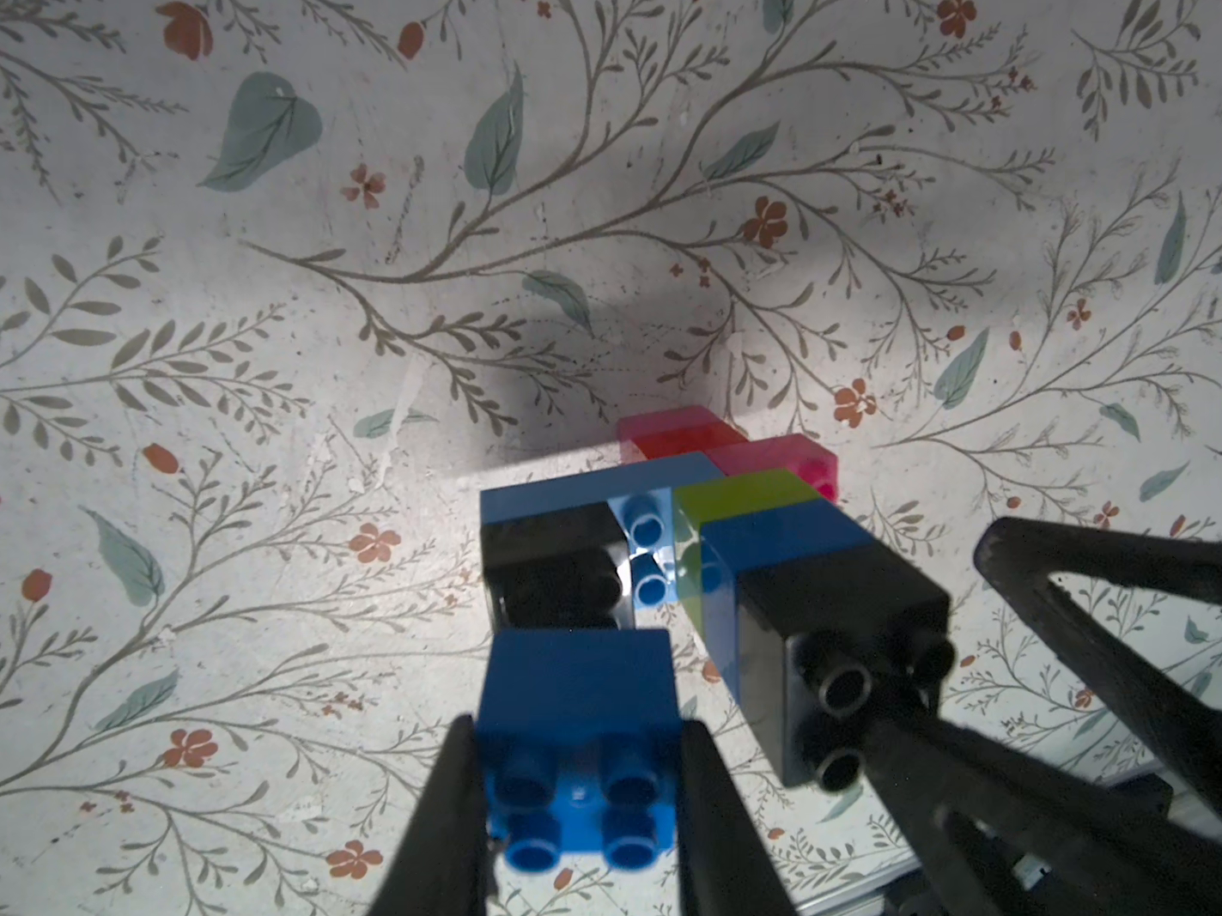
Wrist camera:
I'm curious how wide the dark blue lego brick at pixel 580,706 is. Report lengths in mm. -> Close to 30 mm.
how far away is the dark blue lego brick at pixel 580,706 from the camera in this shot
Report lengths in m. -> Roughly 0.089 m from the viewpoint.
